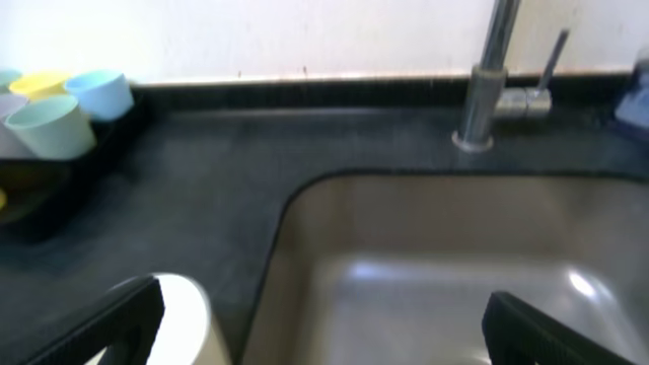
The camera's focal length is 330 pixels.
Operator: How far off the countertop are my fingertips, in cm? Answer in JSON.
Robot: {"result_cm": 16.9}
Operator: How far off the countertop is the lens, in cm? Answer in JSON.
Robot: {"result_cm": 26.0}
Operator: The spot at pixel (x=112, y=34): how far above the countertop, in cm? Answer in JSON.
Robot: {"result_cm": 12.4}
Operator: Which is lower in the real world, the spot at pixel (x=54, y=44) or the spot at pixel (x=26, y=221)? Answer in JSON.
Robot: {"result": "spot at pixel (x=26, y=221)"}
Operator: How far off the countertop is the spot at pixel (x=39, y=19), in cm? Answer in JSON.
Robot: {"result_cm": 14.9}
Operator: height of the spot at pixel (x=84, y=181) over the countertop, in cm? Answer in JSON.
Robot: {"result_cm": 2.0}
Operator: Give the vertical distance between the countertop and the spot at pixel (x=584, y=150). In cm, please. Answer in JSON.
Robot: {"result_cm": 0.0}
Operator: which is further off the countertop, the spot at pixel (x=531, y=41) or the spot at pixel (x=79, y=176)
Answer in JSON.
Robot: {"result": "spot at pixel (x=531, y=41)"}
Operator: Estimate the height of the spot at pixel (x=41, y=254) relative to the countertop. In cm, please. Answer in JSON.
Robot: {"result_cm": 0.0}
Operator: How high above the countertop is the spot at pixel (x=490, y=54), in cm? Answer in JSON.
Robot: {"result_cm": 11.2}
